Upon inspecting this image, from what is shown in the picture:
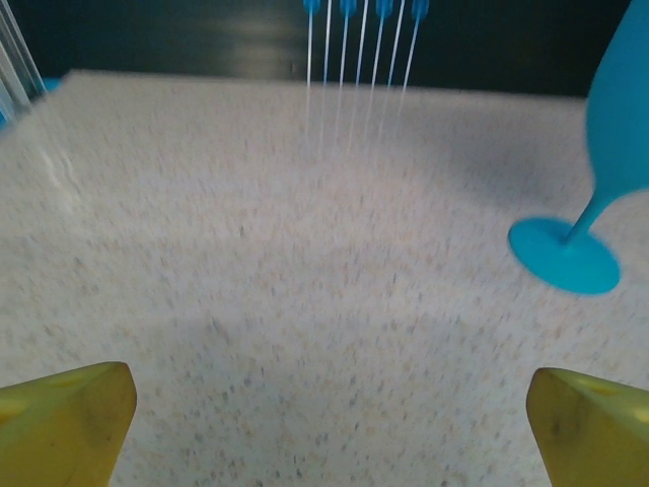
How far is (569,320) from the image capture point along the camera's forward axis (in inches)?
9.30

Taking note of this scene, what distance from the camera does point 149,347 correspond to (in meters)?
0.208

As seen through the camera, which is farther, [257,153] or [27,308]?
[257,153]

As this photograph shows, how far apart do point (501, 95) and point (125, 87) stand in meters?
0.421

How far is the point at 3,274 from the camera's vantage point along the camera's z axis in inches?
9.26

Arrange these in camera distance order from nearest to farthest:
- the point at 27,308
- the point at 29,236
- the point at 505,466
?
the point at 505,466, the point at 27,308, the point at 29,236

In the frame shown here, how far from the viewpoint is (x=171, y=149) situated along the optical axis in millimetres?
339

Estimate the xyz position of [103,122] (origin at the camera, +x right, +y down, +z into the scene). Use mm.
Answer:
(-205, -112, 364)

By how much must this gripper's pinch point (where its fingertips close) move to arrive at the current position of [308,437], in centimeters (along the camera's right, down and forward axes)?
(-0.8, 5.5, 8.8)

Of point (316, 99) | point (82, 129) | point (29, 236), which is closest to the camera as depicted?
point (29, 236)

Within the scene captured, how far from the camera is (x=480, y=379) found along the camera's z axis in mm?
206

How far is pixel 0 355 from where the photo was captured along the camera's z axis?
19.9 cm

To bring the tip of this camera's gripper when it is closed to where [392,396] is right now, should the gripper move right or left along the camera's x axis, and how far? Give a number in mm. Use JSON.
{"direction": "right", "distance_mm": 33}

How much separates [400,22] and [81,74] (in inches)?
13.87

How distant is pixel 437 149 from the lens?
1.194 ft

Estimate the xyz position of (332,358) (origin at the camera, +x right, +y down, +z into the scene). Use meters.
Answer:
(0.004, 0.061, 0.210)

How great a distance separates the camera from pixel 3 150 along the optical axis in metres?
0.324

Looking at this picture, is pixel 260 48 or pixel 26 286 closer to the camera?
pixel 26 286

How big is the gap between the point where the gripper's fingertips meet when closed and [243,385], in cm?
11.7

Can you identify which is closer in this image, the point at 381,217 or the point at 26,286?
the point at 26,286

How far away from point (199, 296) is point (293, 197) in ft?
0.356

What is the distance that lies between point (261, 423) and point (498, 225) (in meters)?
0.216

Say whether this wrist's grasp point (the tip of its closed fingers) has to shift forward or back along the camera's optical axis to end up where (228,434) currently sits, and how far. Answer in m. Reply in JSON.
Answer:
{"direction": "forward", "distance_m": 0.087}

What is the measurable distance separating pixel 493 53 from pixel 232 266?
1.237 ft

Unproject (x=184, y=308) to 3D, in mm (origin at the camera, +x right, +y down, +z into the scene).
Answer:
(-81, 38, 226)

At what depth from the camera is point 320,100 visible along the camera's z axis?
0.420 meters

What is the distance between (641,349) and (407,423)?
0.150m
